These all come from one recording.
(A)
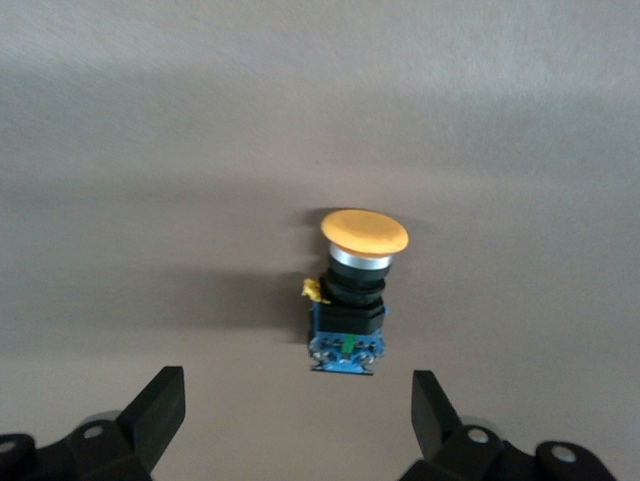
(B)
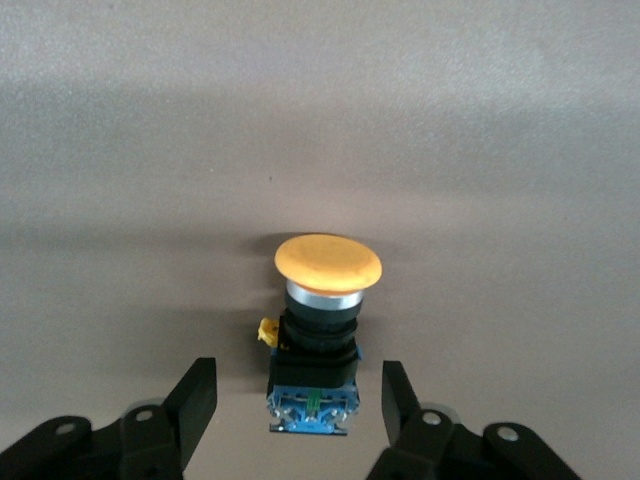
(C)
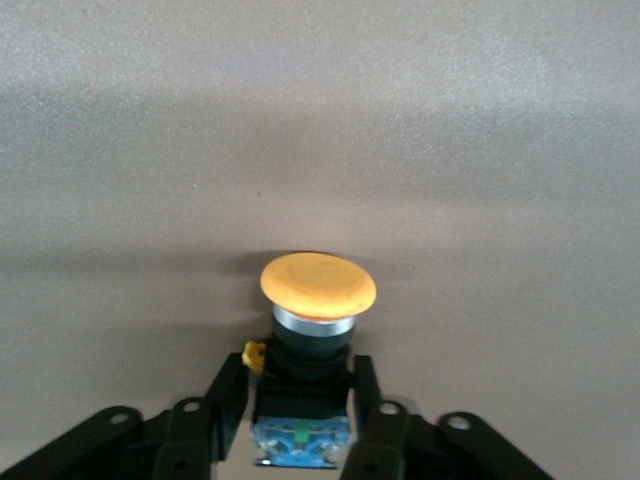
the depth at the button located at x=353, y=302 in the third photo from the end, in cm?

Its depth is about 17.9 cm.

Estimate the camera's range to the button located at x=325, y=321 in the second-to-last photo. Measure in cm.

Roughly 13.5 cm.

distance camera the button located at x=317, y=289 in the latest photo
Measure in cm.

Roughly 12.2 cm from the viewpoint.

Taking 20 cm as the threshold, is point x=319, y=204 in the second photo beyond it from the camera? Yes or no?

no

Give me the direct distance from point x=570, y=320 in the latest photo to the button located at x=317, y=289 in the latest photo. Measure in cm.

That's roughly 11.6 cm.

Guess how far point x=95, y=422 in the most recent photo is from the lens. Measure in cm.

That's 10.7 cm.

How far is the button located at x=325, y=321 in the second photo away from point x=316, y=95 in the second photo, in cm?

Approximately 8.0 cm.

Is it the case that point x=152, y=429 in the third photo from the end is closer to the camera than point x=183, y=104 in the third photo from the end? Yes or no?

yes

